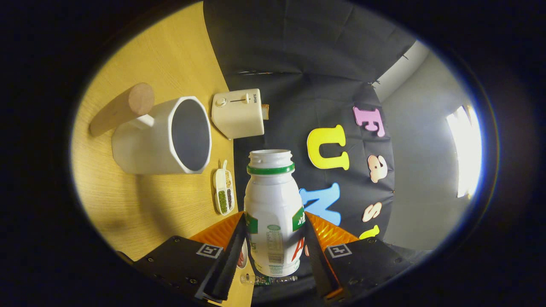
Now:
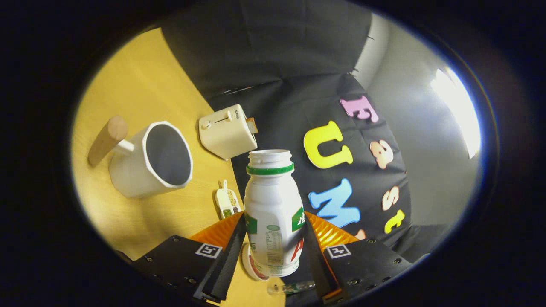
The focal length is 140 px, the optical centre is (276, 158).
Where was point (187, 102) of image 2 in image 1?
[207, 76]
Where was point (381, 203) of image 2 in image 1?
[362, 214]
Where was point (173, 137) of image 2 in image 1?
[197, 115]
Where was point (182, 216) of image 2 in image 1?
[179, 195]
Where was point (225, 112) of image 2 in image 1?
[244, 94]
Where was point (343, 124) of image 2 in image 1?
[349, 130]
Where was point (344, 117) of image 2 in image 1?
[353, 125]
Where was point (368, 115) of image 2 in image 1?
[376, 128]
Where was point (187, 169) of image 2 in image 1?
[206, 153]
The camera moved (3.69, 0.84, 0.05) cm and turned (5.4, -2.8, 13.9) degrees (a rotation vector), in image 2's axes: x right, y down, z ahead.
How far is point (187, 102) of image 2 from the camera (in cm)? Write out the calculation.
In image 1: (207, 76)
Lens distortion: too large to triangulate
Estimated depth ≈ 42.8 cm
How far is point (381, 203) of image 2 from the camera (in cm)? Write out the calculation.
In image 1: (362, 214)
Lens distortion: too large to triangulate
Estimated depth ≈ 74.1 cm
